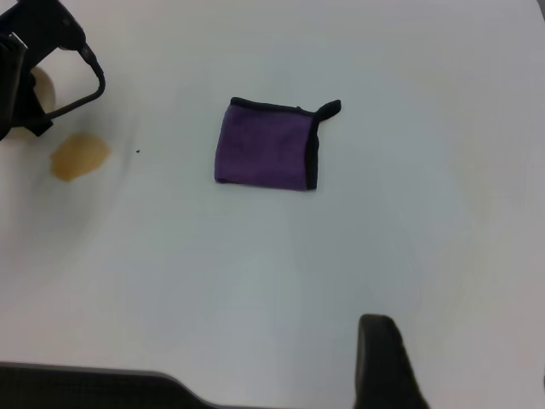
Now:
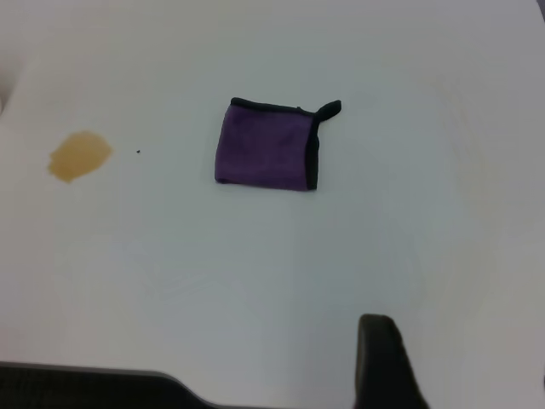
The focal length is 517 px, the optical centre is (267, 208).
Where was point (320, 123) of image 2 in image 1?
[320, 123]
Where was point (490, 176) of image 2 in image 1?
[490, 175]
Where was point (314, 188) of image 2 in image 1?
[314, 188]
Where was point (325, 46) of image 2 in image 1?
[325, 45]
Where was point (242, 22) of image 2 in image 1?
[242, 22]
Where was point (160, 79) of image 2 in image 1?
[160, 79]
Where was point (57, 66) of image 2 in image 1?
[57, 66]
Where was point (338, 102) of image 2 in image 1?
[338, 102]
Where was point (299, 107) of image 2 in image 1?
[299, 107]
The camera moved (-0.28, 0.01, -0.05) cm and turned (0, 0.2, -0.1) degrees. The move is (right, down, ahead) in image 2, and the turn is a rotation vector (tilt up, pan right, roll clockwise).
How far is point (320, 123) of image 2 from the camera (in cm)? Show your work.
Same point in image 1: (320, 123)
Lens distortion: small
Without the rotation = (320, 123) rotated by (0, -0.2, 0.1) degrees = (318, 123)
Disparity in x = 318 - 320 = -2 px, too small to triangulate
Estimated depth ≈ 62.0 cm
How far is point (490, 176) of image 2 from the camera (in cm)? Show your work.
Same point in image 1: (490, 175)
Lens distortion: small
Without the rotation = (490, 175) rotated by (0, -0.2, 0.1) degrees = (488, 175)
Disparity in x = 488 - 490 = -2 px, too small to triangulate
Estimated depth ≈ 58.0 cm
